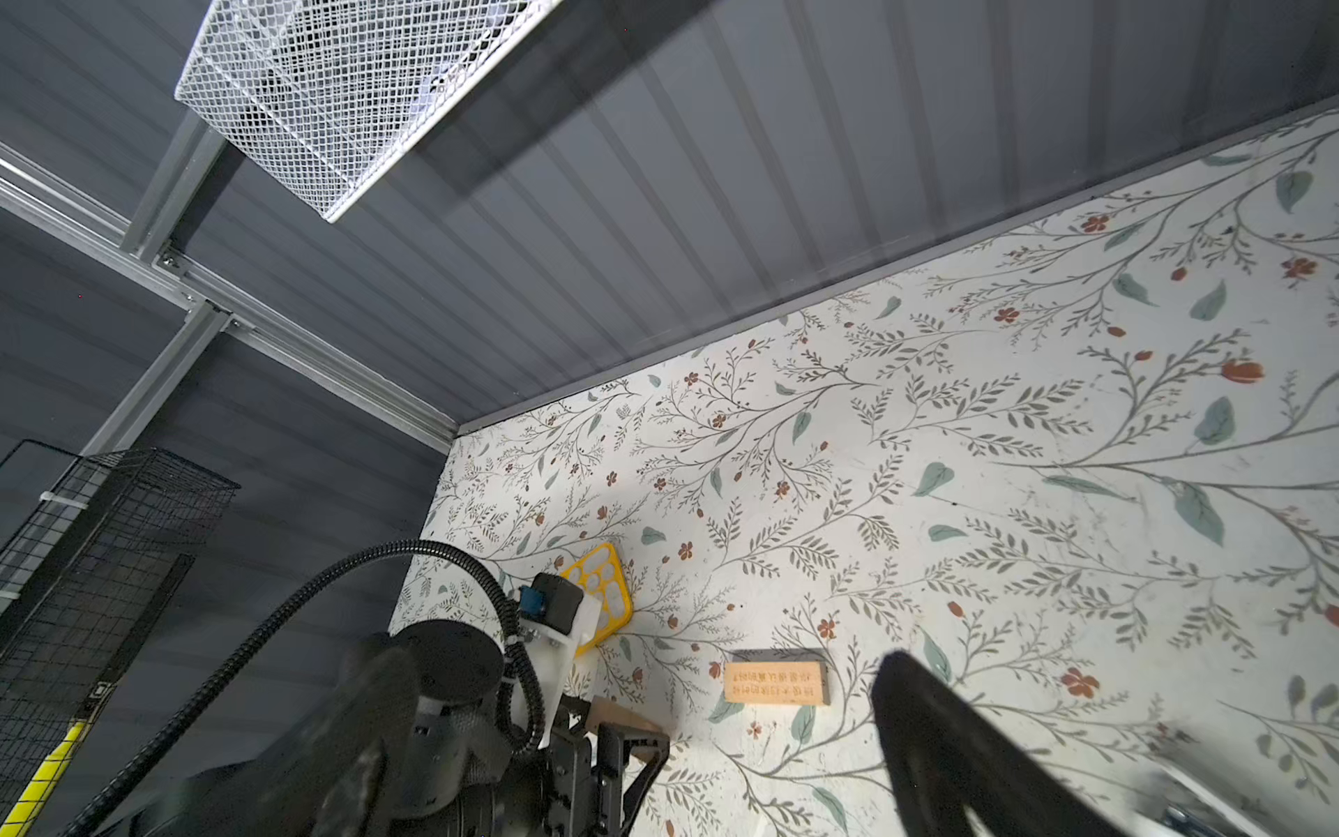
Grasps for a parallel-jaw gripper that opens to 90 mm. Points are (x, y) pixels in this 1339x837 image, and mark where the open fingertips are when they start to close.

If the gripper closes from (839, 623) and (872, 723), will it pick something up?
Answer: No

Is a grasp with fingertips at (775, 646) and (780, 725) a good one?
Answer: Yes

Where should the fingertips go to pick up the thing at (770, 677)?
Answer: [[775, 648], [779, 723]]

